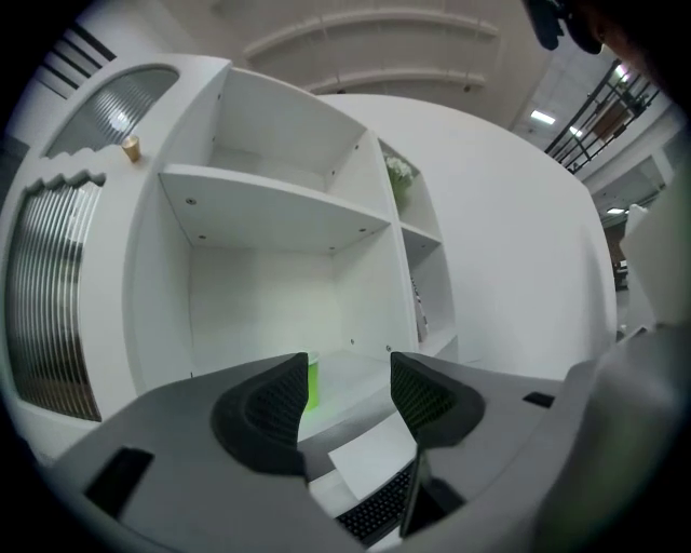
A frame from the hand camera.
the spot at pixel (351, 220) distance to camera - 30.8 centimetres
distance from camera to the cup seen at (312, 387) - 20.8 centimetres
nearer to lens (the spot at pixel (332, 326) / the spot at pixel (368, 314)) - the spot at pixel (368, 314)
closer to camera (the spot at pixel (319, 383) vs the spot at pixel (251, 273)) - the spot at pixel (319, 383)
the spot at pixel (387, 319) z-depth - 34.8 centimetres
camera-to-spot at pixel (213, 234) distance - 26.8 centimetres
